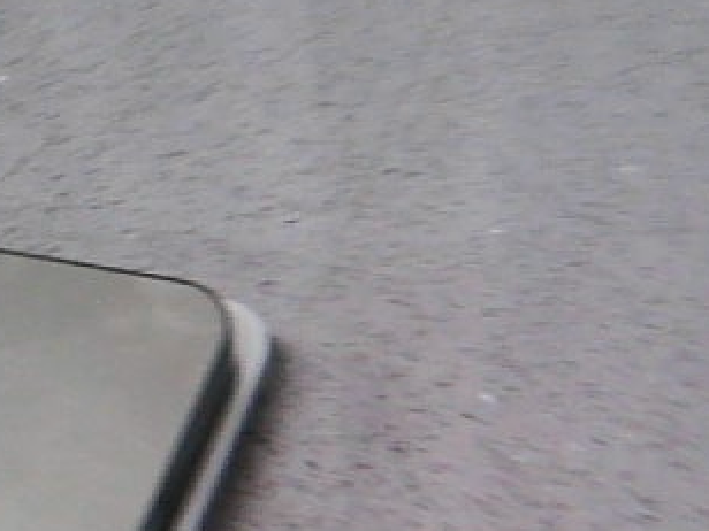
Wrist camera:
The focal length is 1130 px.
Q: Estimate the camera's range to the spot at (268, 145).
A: 0.435 m.
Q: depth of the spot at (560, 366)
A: 0.357 m.
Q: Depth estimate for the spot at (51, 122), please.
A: 0.447 m.
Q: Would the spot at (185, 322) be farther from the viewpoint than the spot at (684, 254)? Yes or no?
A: No.
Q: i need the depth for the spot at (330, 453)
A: 0.338 m.
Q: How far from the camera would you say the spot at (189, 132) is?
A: 0.441 m.
